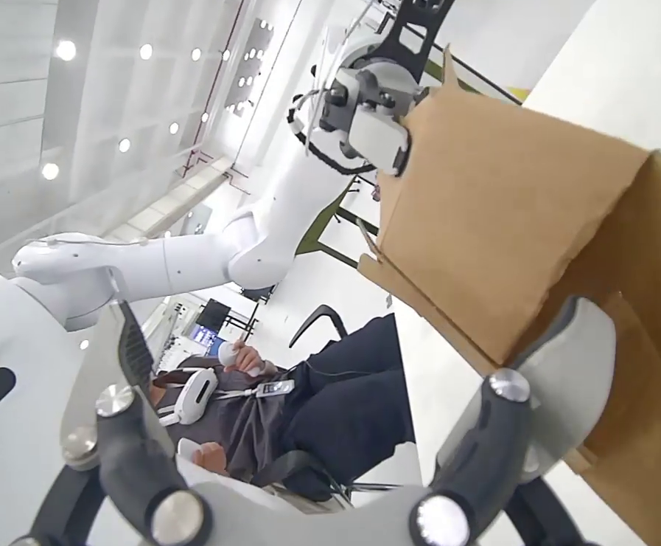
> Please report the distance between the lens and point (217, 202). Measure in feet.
22.3
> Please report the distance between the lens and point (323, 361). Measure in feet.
3.2
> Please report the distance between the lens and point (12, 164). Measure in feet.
12.7
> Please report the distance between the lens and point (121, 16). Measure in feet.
13.5
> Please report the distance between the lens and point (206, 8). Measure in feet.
17.4
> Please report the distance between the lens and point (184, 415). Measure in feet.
3.0
